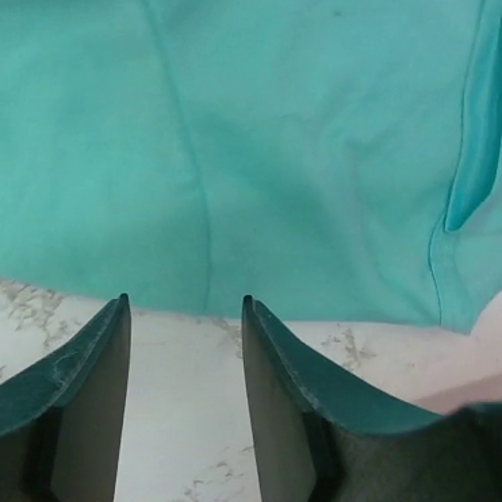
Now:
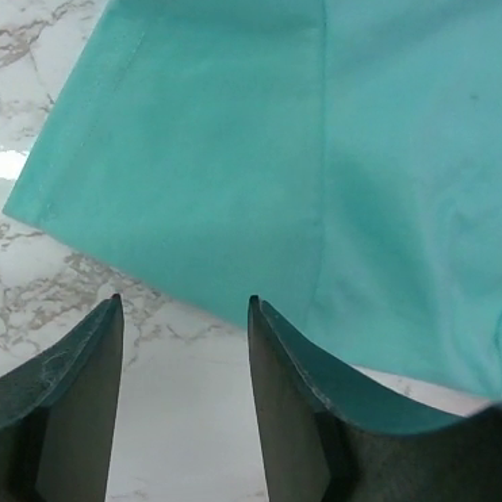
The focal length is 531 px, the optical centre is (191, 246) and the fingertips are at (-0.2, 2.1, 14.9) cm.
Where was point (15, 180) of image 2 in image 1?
out of view
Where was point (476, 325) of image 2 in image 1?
[403, 253]
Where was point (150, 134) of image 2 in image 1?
out of view
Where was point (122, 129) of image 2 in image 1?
out of view
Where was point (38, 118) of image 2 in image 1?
out of view
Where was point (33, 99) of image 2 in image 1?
out of view
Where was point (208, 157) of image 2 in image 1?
[59, 144]
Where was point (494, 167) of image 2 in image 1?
[380, 83]
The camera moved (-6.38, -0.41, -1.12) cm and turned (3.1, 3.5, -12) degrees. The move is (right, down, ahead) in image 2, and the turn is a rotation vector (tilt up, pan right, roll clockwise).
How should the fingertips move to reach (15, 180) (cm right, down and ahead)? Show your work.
In image 1: out of view, so can't triangulate
Depth ≈ 21.0 cm
Right of the camera = (x - centre x) × depth / focal length = (15 - 191) × 21.0 / 531 = -7.0 cm
Down from the camera = (y - centre y) × depth / focal length = (180 - 246) × 21.0 / 531 = -2.6 cm
From the fingertips = (right, down, depth) - fingertips = (-7.0, -2.6, 21.0) - (-0.2, 2.1, 14.9) = (-6.8, -4.7, 6.1) cm
Between the fingers? no
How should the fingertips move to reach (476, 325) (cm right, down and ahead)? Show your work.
In image 1: (403, 253)
Lens distortion: small
With the camera's turn undone = (403, 253) rotated by (-3.1, -3.5, 12) degrees = (358, 321)
Disparity in x = 358 - 476 = -118 px
Pixels from centre = 358 - 191 = 167 px
Depth = (focal length × move right - pixels from centre × move ahead) / disparity = (531 × (-6.38) - 167 × (-1.12)) / (-118) = (-3387.78 - (-187.04)) / (-118) = -3200.74 / (-118) = 27.1 cm
Right of the camera ≈ 14.8 cm
Down from the camera ≈ 4.1 cm
From the fingertips = (right, down, depth) - fingertips = (14.8, 4.1, 27.1) - (-0.2, 2.1, 14.9) = (15.0, 2.0, 12.2) cm
Between the fingers? no
